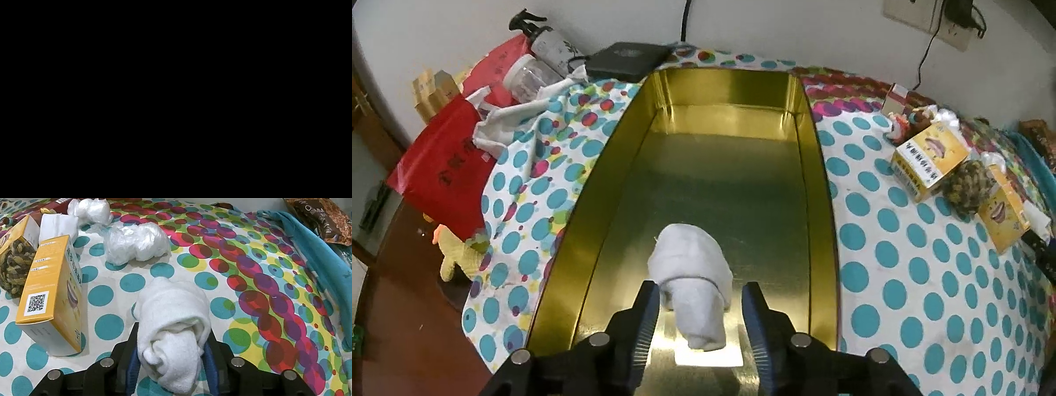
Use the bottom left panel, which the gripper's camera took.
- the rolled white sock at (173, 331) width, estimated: 0.04 m
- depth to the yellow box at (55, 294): 0.09 m
